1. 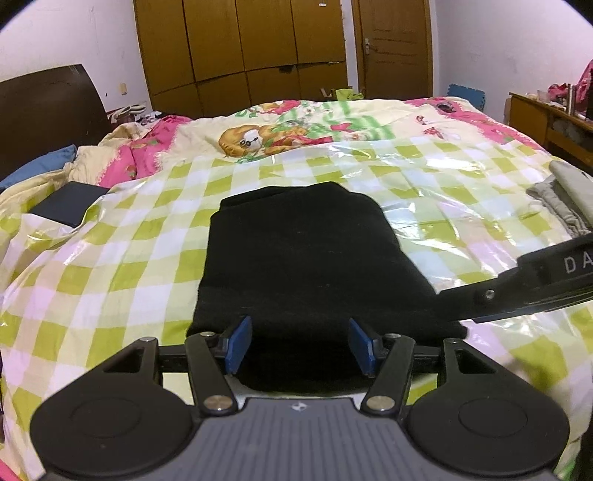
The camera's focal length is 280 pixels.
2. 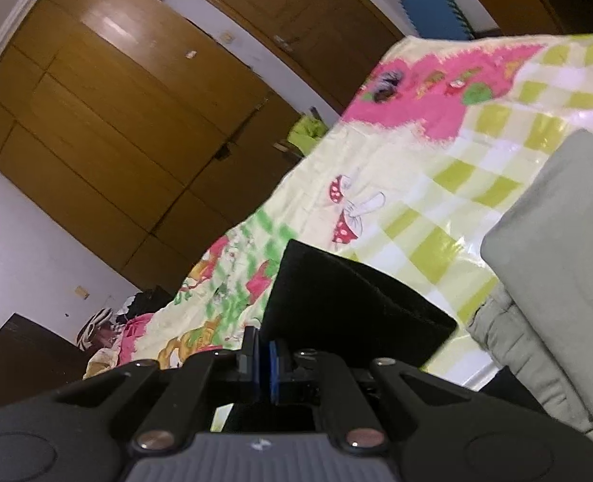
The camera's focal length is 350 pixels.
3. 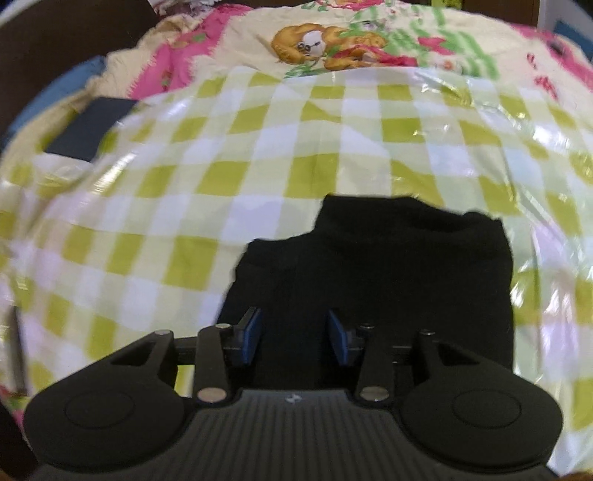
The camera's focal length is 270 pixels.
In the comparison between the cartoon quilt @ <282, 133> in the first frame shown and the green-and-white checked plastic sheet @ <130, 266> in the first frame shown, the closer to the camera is the green-and-white checked plastic sheet.
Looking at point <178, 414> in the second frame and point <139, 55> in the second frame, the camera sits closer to point <178, 414> in the second frame.
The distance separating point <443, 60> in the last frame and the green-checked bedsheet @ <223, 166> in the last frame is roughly 43.9 cm.
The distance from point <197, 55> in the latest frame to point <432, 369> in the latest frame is 76.0 cm.
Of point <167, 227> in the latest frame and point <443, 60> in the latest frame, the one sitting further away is point <443, 60> in the latest frame.
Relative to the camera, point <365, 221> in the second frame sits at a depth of 57.7 cm.
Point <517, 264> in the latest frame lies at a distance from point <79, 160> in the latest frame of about 69.4 cm.
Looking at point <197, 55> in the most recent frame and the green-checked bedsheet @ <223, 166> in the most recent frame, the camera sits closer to the green-checked bedsheet @ <223, 166> in the most recent frame.
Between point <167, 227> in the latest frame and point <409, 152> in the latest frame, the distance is 29.7 cm.
